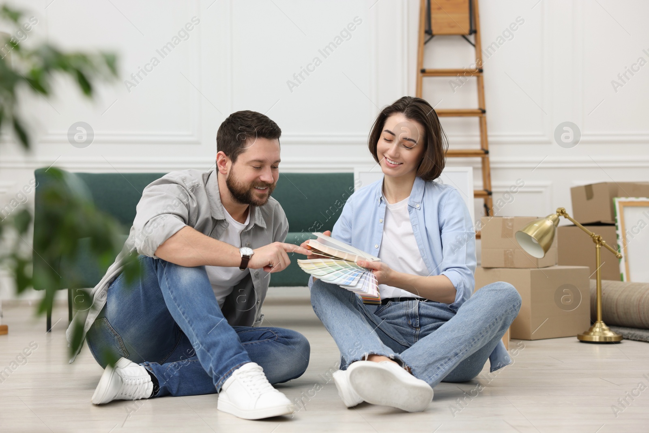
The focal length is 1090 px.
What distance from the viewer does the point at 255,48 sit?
7785mm

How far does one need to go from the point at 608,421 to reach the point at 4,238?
6.42 ft

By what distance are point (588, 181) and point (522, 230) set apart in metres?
3.90

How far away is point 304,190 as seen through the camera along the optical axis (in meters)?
7.20

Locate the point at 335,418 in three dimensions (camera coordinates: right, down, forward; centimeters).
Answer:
(3, 49, 265)

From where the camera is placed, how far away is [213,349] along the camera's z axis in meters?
2.68

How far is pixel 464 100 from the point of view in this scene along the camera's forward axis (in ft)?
26.4

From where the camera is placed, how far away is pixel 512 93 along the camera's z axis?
8.09 meters

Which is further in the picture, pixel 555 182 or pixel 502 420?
pixel 555 182

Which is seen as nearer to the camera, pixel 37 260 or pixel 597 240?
pixel 37 260

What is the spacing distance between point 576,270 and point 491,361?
2.30 m

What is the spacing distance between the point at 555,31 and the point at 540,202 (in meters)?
1.28

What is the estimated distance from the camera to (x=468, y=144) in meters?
8.04

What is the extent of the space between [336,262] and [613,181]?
17.1ft

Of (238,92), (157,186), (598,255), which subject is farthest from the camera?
(238,92)

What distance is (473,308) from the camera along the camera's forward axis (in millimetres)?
2900

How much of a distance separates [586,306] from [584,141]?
289cm

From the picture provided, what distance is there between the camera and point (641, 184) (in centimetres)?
669

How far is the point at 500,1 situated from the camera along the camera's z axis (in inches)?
317

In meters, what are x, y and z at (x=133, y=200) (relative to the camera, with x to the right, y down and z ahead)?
(-1.19, -0.10, 6.80)

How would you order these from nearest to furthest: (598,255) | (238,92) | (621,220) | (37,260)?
1. (37,260)
2. (598,255)
3. (621,220)
4. (238,92)

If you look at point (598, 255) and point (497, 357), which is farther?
point (598, 255)

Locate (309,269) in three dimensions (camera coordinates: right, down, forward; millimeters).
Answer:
(-40, 141, 2889)
